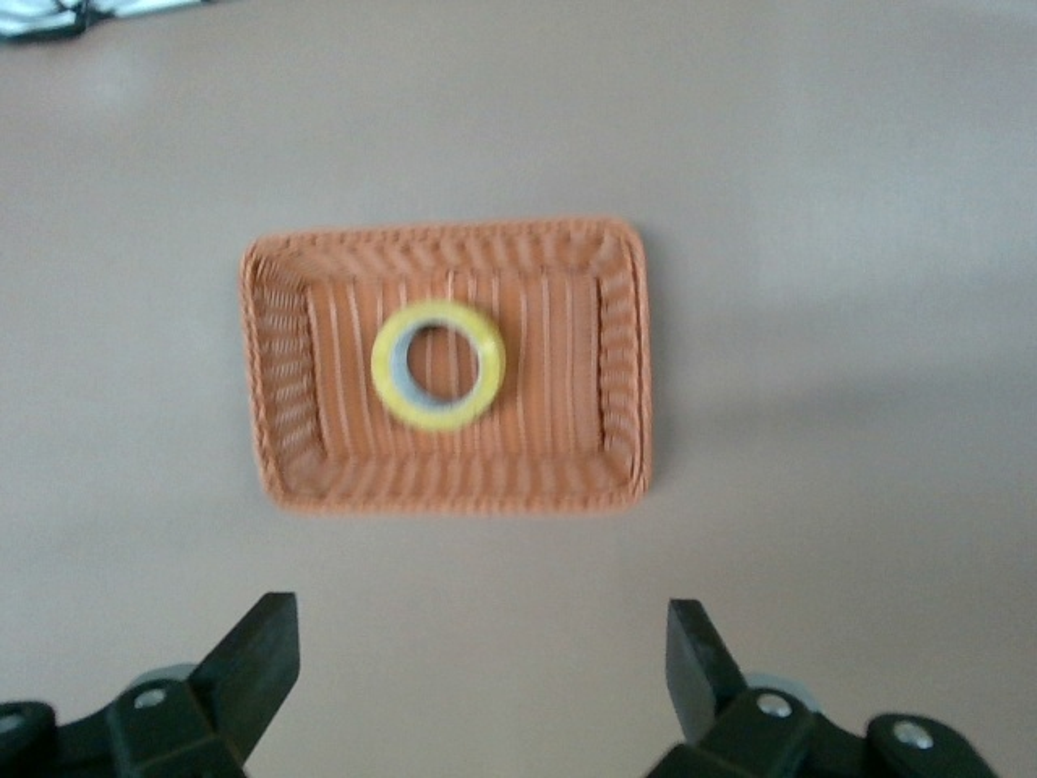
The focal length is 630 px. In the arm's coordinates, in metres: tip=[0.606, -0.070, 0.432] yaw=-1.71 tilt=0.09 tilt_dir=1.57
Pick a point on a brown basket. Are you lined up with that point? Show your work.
Brown basket: at (563, 438)
Where the gripper would land: (553, 416)
Error right in the picture ≈ 0.008 m
Error up in the picture ≈ -0.021 m
Picture right, in the arm's axes = (cos(yaw), sin(yaw)) = (cos(-1.71), sin(-1.71)) = (-0.139, -0.990)
Picture up, in the arm's axes = (-sin(yaw), cos(yaw)) = (0.990, -0.139)
Move = error right × picture right + error up × picture up = 0.008 × (-0.139, -0.990) + (-0.021) × (0.990, -0.139) = (-0.022, -0.005) m
Goal = tip + move = (0.606, -0.070) + (-0.022, -0.005) = (0.584, -0.075) m
Distance to move = √((-0.022)² + (-0.005)²) = 0.023 m
Lined up (within 0.02 m)? 0.023 ≥ 0.02, so no
